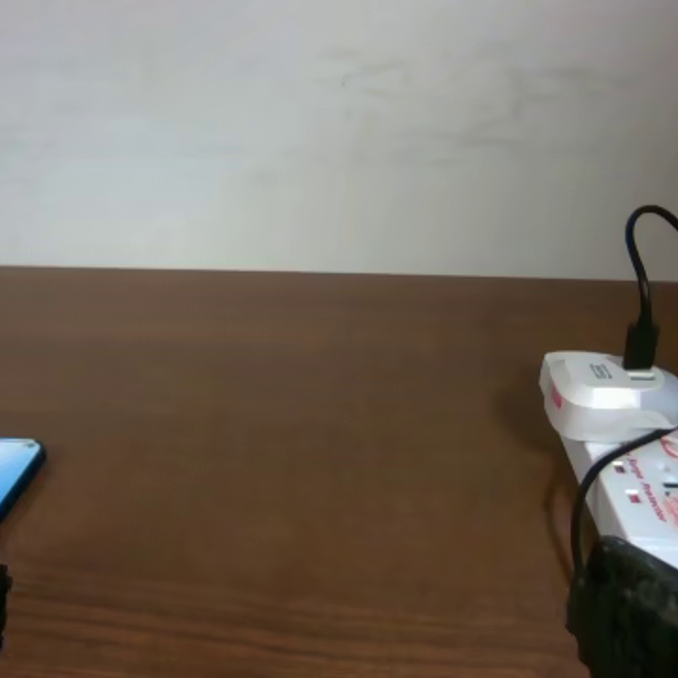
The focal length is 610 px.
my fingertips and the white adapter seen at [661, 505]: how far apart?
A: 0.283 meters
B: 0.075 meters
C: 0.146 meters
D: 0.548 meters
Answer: A
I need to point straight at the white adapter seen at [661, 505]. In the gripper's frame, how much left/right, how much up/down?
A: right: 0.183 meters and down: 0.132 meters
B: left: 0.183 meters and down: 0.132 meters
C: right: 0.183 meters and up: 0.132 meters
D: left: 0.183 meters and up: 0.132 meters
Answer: A
